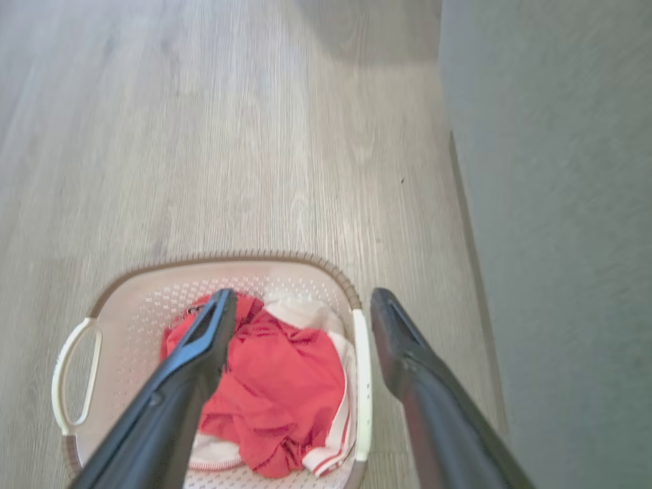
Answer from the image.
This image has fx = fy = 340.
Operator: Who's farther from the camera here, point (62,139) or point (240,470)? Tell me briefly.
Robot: point (62,139)
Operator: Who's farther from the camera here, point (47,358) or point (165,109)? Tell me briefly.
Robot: point (165,109)
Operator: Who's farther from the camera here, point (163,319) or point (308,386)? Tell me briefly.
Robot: point (163,319)
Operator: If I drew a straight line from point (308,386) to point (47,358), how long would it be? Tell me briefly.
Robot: Somewhere around 471mm.
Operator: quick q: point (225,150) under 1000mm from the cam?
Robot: yes
